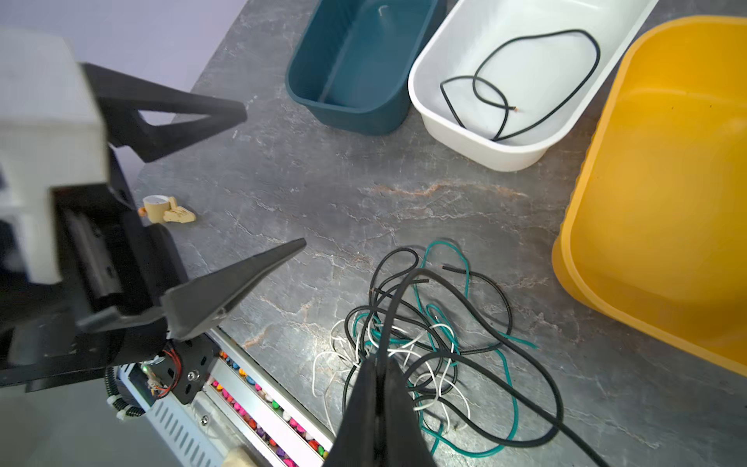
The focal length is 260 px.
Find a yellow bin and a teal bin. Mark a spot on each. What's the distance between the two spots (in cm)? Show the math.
Yellow bin: at (649, 250), depth ~ 23.3 cm
Teal bin: at (362, 43), depth ~ 39.6 cm
Gap across the image ~ 38.6 cm
Depth gap = 39.6 - 23.3 = 16.3 cm
Total distance = sqrt(gap across the image**2 + depth gap**2) = sqrt(38.6**2 + 16.3**2) = 41.9 cm
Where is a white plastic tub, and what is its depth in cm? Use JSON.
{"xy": [538, 69], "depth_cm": 30.5}
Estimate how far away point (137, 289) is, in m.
0.13
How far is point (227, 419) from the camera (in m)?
0.31
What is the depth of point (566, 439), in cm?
21.9
